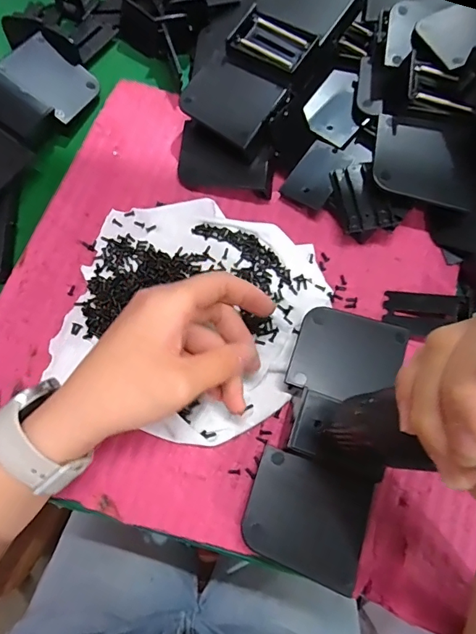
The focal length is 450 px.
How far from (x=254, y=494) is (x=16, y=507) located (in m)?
0.137

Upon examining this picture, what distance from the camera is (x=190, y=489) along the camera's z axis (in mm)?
290

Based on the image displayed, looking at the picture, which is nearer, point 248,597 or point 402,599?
point 402,599

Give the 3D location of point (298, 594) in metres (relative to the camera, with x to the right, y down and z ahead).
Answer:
(0.063, 0.289, 0.476)

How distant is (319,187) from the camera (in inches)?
13.68

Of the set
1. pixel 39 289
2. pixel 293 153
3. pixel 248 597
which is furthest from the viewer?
pixel 248 597

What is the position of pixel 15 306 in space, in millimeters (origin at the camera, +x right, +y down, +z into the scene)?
(-160, -7, 320)

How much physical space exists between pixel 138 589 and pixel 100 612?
43 millimetres

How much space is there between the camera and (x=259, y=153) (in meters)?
0.353

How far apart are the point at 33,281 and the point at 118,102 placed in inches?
6.89

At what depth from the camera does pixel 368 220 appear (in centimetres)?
33.1

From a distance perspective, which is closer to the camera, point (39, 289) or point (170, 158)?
point (39, 289)

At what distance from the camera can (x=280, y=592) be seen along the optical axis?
47.6 cm

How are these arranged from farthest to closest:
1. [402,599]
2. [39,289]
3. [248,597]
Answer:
[248,597] > [39,289] > [402,599]

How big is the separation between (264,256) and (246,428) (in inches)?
4.97

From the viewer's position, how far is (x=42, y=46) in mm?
375

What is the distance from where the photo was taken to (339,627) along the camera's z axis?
1.572ft

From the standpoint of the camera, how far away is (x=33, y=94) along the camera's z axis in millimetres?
356

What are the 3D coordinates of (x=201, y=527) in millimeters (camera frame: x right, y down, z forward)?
(-23, 132, 283)

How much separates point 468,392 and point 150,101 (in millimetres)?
360

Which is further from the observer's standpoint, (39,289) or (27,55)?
(27,55)

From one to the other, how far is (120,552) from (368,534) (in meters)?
0.328

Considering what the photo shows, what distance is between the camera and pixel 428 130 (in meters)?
0.334
